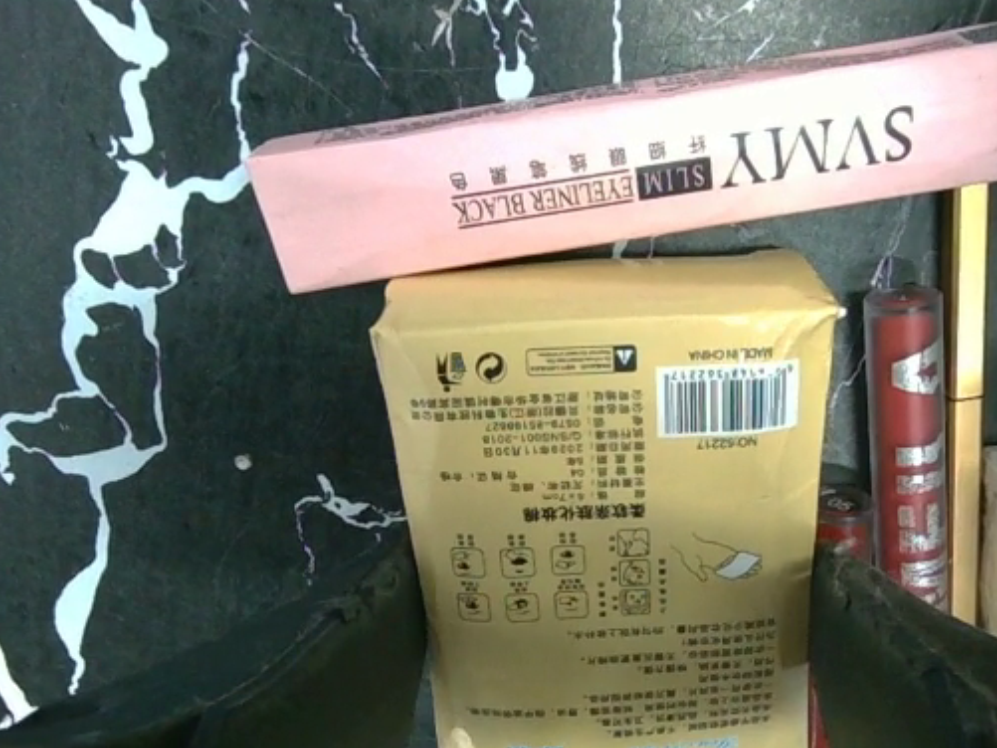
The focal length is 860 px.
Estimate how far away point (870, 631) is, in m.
0.106
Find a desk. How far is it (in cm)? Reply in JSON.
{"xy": [36, 367], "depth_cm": 14.6}
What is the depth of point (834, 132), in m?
0.125
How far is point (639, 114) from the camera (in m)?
0.123
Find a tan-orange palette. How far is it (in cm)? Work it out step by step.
Position in the image: (615, 468)
Endpoints: (416, 549), (813, 527)
Size in the image = √((813 − 416)² + (549 − 527)²) = 398 px
Physical size ≈ 5.9 cm
Distance = focal length × physical size ÷ size in the image = 860 × 5.9 ÷ 398 = 12.7 cm
